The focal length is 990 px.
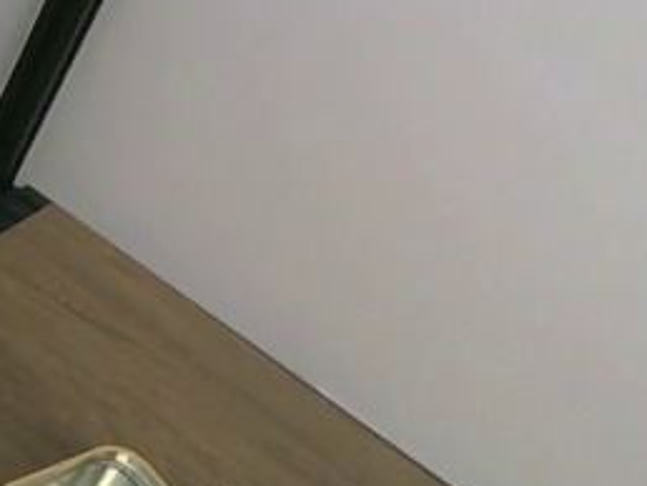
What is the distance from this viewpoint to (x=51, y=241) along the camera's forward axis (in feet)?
2.209

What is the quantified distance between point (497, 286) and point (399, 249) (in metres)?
0.070

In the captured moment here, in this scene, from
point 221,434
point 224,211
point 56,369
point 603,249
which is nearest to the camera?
point 56,369

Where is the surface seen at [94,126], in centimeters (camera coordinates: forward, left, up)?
(72.2, 17.1, 8.7)

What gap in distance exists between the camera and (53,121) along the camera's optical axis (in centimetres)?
73.0

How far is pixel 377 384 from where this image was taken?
2.417 ft

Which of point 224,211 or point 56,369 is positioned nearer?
point 56,369

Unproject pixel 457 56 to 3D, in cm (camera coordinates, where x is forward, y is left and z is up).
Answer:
(65.1, -8.2, 11.7)

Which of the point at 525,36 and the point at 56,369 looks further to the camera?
the point at 525,36

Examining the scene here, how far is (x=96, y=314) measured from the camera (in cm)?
63.7

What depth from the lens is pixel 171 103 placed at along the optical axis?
70.3 cm

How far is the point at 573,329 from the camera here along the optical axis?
0.692m

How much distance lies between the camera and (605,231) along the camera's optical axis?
66.7 centimetres

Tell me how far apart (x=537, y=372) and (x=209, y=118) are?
0.949 ft

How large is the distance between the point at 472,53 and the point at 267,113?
14.1 centimetres

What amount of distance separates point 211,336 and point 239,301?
5.3 centimetres

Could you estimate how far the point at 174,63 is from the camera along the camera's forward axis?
0.694m

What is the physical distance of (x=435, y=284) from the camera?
27.68 inches

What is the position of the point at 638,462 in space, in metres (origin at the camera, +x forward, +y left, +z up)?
(0.713, -0.216, -0.153)

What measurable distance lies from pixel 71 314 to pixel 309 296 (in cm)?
18.5

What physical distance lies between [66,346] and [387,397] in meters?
0.257

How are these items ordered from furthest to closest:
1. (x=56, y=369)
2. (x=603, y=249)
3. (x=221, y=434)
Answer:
1. (x=603, y=249)
2. (x=221, y=434)
3. (x=56, y=369)
